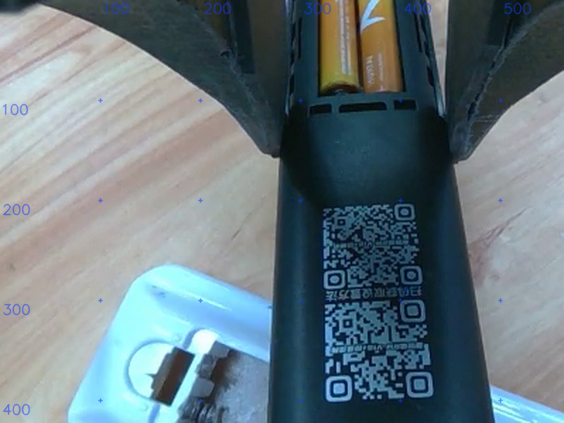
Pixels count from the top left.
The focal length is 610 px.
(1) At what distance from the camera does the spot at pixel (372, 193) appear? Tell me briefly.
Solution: Maybe 12.3 cm.
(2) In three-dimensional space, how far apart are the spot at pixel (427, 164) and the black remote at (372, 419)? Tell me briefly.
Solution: Best guess: 5.5 cm.
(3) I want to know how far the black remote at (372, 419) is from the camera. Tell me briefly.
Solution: 9.8 cm, roughly.
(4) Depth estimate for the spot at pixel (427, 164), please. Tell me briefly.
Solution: Close to 12.7 cm.
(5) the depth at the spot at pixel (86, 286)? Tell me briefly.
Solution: Around 17.4 cm.
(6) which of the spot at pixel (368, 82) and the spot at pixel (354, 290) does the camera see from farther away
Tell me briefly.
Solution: Looks like the spot at pixel (368, 82).
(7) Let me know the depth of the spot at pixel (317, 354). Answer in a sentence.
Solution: I'd estimate 10.5 cm.
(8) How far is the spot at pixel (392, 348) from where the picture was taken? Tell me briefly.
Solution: About 10.4 cm.
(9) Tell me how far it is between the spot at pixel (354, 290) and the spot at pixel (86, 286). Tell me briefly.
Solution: Looks like 9.1 cm.
